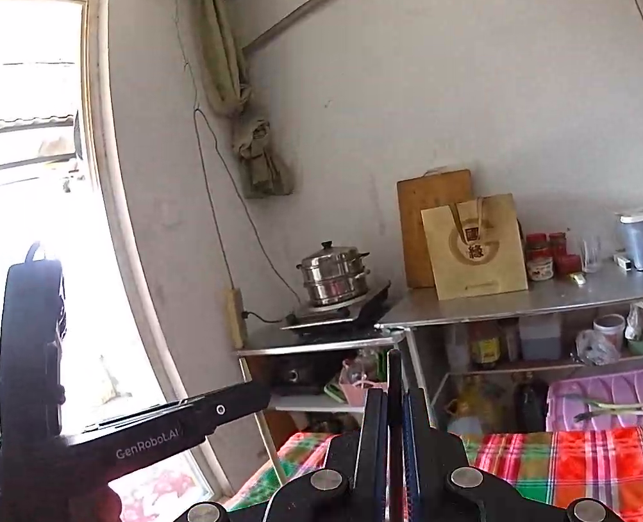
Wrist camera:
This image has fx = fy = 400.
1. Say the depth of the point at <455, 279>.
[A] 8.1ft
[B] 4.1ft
[B]
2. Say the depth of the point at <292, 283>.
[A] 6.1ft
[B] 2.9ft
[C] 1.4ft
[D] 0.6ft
[A]
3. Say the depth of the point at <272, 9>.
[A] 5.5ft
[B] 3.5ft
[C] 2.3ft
[A]
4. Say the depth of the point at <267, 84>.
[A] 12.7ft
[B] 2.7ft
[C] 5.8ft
[C]
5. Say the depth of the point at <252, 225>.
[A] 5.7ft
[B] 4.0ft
[A]
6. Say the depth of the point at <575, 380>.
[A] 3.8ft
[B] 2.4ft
[A]
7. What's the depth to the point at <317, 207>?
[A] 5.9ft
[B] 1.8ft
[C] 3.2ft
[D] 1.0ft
[A]
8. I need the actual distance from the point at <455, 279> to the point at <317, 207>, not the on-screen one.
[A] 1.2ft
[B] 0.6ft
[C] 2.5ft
[C]
